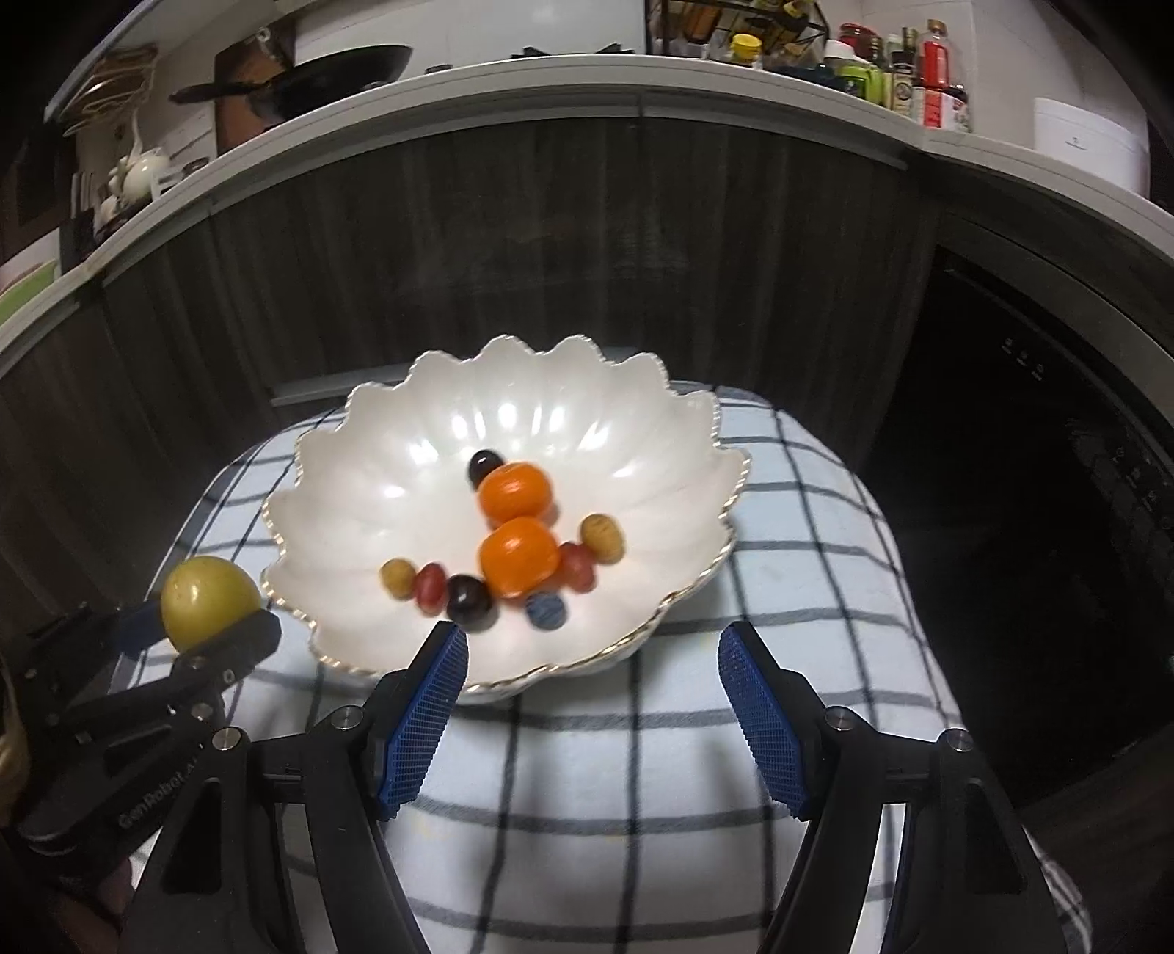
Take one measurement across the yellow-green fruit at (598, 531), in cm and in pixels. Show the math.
True span ≈ 3.1 cm
Opposite edges: (586, 517), (621, 558)
Apparent span = √((621 − 586)² + (558 − 517)²) = 54 px
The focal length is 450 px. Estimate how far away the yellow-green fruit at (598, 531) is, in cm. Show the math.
Depth = focal length × true span / apparent span = 450 × 3.1 / 54 = 25.8 cm
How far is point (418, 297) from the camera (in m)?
0.511
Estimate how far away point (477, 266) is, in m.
0.488
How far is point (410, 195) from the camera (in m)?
0.411
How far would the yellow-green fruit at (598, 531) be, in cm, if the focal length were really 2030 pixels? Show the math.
Depth = focal length × true span / apparent span = 2030 × 3.1 / 54 = 116.5 cm
